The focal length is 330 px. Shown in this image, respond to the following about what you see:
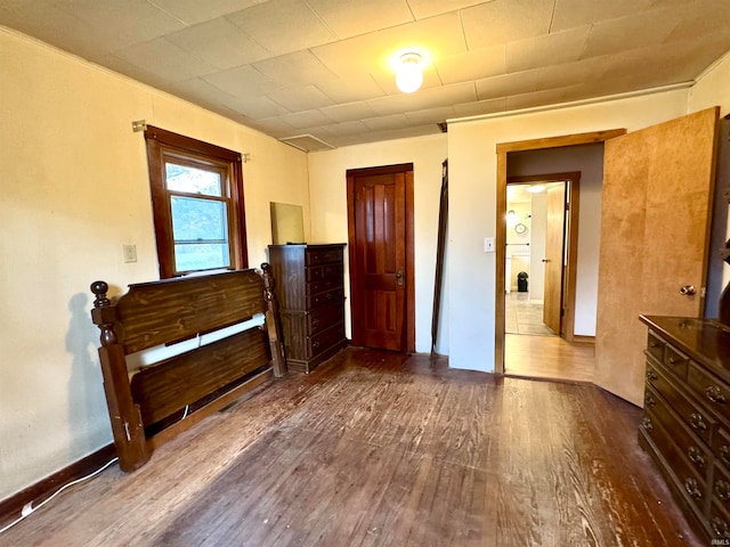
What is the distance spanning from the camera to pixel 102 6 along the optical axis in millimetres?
1501

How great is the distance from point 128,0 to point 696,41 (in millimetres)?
2948

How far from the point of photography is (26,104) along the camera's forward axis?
5.59 feet

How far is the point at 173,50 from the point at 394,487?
2.69 m

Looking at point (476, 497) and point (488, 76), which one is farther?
point (488, 76)

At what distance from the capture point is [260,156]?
131 inches

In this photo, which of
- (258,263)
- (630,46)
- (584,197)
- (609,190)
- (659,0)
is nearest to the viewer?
(659,0)

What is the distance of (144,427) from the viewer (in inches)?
82.0

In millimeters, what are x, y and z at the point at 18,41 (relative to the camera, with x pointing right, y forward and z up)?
(-1748, 1678, 1172)

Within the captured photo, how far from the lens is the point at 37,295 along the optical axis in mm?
1758

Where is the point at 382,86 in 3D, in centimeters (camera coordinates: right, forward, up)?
(13, 236, 133)

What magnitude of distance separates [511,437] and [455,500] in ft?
2.40

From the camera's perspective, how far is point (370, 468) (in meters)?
1.90

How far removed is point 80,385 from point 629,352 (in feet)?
12.3

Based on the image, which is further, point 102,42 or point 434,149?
point 434,149

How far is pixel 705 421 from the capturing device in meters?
1.39

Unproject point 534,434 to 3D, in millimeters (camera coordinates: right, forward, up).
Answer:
(1116, 2189, -1064)

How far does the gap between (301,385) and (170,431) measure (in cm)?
108

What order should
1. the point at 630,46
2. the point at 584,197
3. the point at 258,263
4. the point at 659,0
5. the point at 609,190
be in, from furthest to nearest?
1. the point at 584,197
2. the point at 258,263
3. the point at 609,190
4. the point at 630,46
5. the point at 659,0

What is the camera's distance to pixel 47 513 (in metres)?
1.65

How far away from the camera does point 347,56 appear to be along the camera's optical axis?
197 cm

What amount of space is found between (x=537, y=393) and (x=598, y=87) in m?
2.42

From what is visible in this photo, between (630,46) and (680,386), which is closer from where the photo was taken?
(680,386)
